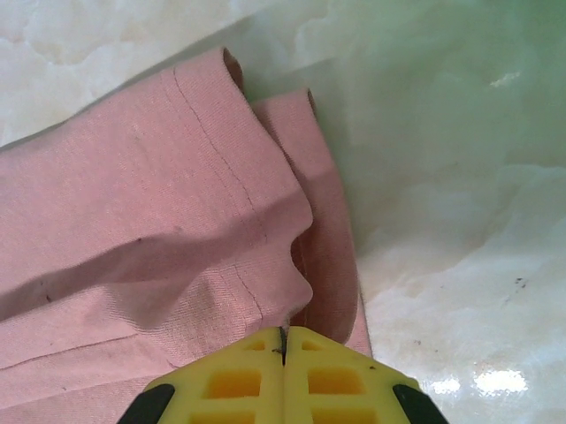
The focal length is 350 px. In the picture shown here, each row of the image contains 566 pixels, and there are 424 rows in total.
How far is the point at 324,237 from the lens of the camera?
12.3cm

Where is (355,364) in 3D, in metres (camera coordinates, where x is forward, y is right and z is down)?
(0.071, 0.015, 0.030)

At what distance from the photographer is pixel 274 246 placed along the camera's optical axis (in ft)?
0.394

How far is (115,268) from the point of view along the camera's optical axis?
0.488 ft

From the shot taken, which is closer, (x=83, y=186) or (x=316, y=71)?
(x=316, y=71)

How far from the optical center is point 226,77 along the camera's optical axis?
117 mm

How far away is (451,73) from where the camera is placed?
4.38 inches

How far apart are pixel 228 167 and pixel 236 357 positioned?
7.2 cm

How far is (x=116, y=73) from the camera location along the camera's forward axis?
0.144 meters

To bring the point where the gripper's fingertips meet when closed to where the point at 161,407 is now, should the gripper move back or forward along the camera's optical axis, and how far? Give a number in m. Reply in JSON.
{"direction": "back", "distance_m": 0.036}

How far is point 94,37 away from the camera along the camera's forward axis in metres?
0.145

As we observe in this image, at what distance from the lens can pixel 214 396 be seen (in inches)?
2.71

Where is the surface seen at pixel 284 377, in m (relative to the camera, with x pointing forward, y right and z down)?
(0.066, 0.000, 0.031)

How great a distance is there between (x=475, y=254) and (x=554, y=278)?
2.4 centimetres

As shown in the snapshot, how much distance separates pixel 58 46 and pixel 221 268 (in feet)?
0.405

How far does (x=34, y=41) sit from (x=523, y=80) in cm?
19.4

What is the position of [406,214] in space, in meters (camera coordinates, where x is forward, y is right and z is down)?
(0.120, 0.043, -0.001)

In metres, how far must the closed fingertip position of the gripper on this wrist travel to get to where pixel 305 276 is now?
0.036

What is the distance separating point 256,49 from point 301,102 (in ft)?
0.092

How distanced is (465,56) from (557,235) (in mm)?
64

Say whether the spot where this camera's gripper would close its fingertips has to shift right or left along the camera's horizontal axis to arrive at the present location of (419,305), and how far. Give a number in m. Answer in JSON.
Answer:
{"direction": "right", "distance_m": 0.048}

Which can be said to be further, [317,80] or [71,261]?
[71,261]

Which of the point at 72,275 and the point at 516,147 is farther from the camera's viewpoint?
the point at 72,275

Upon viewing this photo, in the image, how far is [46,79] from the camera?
6.05 inches

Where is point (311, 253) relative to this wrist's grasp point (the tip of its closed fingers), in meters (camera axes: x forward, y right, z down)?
(0.031, 0.010, -0.022)
